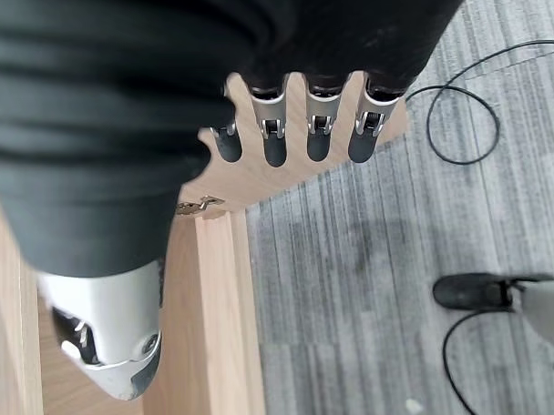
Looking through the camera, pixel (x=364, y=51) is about 0.079 m away.
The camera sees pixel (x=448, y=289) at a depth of 0.543 m.
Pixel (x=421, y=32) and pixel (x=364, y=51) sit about 0.013 m from each other.
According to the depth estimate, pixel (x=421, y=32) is 0.075 m from the camera.
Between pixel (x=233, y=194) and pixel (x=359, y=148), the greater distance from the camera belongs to pixel (x=233, y=194).
